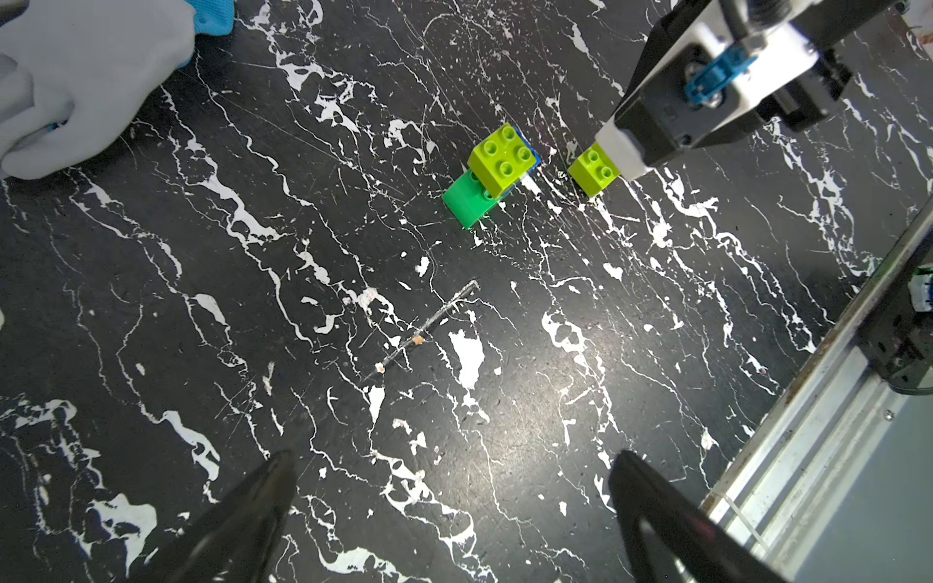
1. Distance of the darker green rounded brick at (467, 202) from the gripper fingertips, in inches?
roughly 7.3in
